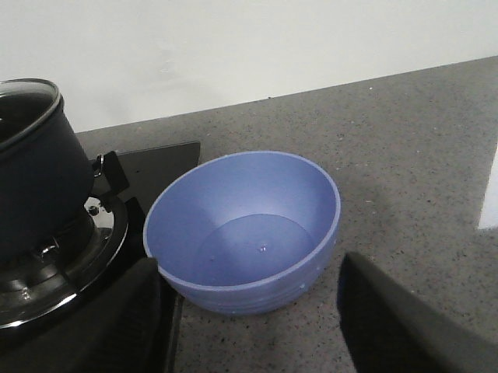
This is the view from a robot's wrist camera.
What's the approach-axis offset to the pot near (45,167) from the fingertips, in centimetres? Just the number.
17.7
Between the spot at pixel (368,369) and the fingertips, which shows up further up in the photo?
the fingertips
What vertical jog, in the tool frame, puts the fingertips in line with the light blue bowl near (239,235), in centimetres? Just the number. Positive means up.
-10.3
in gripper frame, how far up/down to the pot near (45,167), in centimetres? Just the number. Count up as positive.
-2.3
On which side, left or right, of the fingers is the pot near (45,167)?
left
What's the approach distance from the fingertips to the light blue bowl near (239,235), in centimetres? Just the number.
21.4
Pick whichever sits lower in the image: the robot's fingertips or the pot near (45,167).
the robot's fingertips
